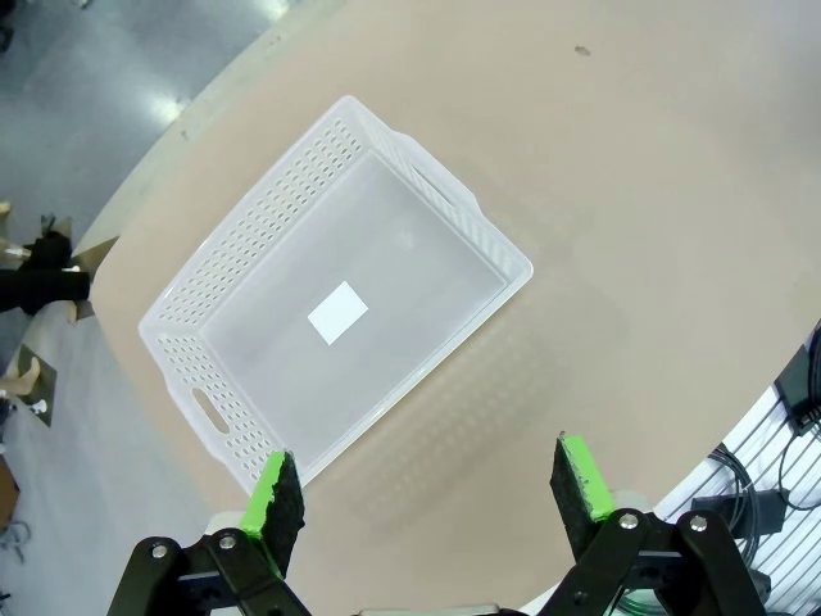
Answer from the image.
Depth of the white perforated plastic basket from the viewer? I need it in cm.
About 41.9 cm

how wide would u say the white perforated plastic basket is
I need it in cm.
About 21.2 cm

